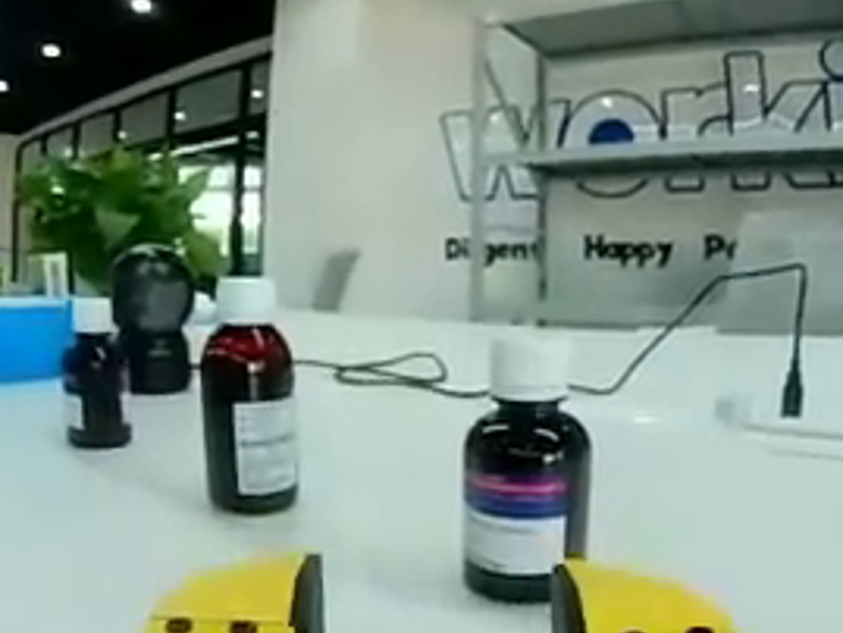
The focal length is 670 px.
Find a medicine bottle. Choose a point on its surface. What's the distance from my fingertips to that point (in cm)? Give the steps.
Where the fingertips would meet: pixel (516, 515), depth ≈ 12.8 cm
Medicine bottle: pixel (524, 471), depth ≈ 21.7 cm
Forward = object depth - fingertip depth = 21.7 - 12.8 = 8.9 cm
Right of the fingertips ≈ 1.0 cm
Down from the fingertips ≈ 2.2 cm
Straight-line distance = √(forward² + right² + down²) = √(8.9² + 1.0² + 2.2²) = 9.2 cm
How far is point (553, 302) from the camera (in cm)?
281.7
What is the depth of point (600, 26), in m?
2.502
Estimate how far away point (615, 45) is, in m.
2.701
